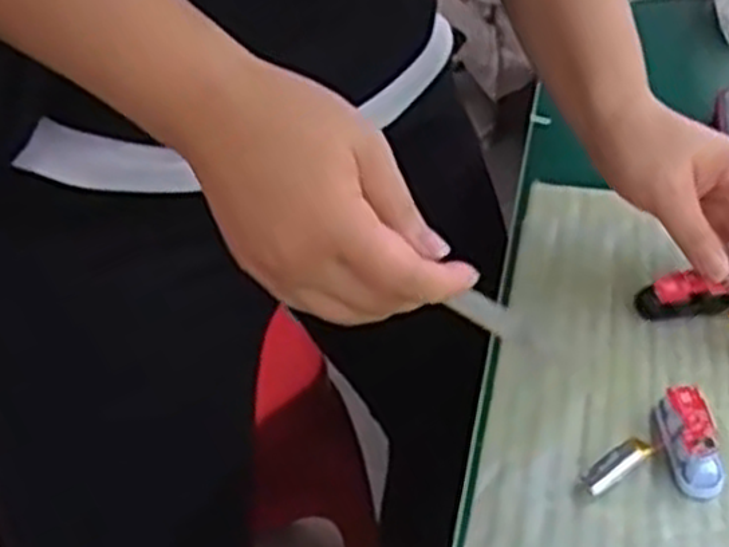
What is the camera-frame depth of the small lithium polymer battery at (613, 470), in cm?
45.2
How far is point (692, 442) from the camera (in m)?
0.455
